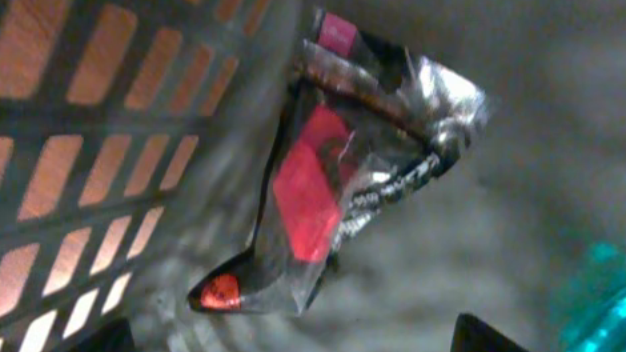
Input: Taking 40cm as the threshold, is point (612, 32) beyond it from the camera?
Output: no
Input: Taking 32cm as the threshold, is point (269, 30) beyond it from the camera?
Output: no
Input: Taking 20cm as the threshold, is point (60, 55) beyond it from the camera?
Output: no
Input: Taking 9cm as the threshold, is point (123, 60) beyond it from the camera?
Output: yes
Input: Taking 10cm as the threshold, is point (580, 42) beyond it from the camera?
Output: yes
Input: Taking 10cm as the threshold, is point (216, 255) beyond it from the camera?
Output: yes
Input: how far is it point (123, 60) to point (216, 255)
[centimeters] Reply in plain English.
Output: The Euclidean distance from point (123, 60) to point (216, 255) measures 11.9cm.
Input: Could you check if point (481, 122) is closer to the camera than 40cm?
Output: yes
